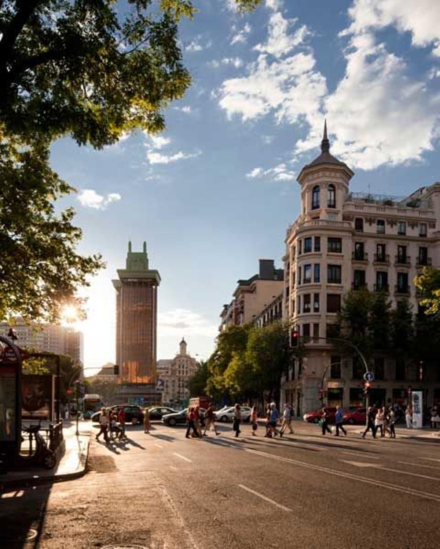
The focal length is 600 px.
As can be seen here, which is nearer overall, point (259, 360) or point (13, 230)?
point (13, 230)

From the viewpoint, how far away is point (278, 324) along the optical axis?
226ft

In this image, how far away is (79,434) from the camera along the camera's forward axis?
111 feet

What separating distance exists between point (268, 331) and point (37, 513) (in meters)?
58.3

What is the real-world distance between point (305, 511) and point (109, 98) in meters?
8.52

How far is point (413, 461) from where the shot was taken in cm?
1827

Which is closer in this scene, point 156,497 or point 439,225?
point 156,497

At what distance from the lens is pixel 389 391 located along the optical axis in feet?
219

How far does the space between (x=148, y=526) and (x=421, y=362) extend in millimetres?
41760

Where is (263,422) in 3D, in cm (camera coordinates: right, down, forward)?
(389, 1341, 5434)

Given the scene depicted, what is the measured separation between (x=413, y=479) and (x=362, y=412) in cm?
3872

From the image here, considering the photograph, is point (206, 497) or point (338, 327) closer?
point (206, 497)

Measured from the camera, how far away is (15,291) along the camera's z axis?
70.3 feet

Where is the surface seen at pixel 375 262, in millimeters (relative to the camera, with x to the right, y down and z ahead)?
(17987, -1377, 69625)

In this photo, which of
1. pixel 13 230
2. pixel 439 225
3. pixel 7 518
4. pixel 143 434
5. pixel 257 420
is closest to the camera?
pixel 7 518

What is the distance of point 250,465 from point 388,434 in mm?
20732

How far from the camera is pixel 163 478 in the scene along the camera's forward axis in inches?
556

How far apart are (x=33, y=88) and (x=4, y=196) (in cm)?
952

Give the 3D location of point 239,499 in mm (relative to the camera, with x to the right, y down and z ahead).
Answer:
(350, 4090, 10953)

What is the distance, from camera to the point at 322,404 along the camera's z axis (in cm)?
6225

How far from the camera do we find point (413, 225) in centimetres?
7094

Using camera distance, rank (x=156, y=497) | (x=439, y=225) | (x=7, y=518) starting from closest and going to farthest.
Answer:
1. (x=7, y=518)
2. (x=156, y=497)
3. (x=439, y=225)

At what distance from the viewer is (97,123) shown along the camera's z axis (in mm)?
11953
